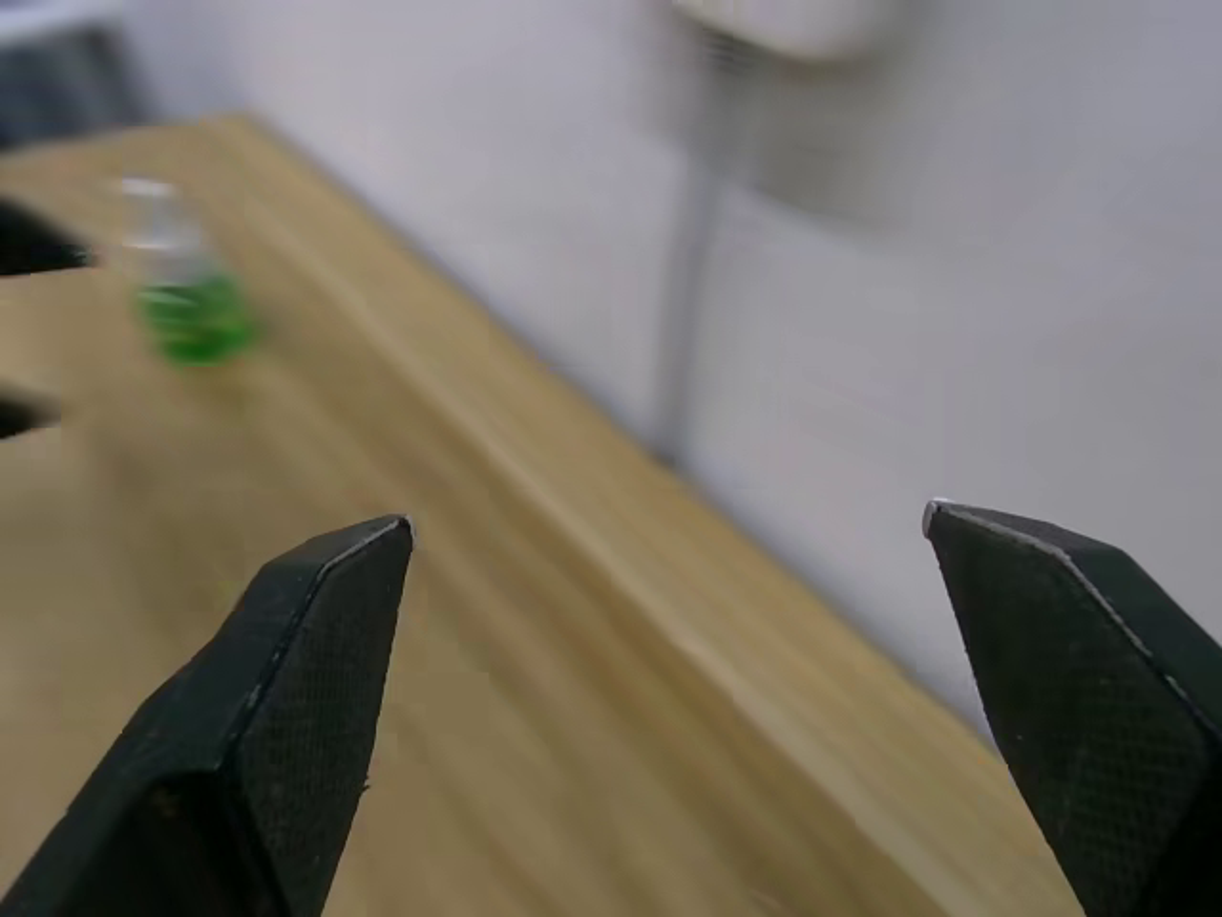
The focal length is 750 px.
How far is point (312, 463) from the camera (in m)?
0.293
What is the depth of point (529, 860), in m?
0.197
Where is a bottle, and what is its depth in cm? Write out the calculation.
Pixel: (188, 297)
Edges: (141, 287), (210, 250)
Apparent size = √((210 - 141)² + (287 - 250)²) = 78 px
True size ≈ 3.1 cm
Depth = focal length × true size / apparent size = 750 × 3.1 / 78 = 29.8 cm
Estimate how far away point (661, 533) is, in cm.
27.6
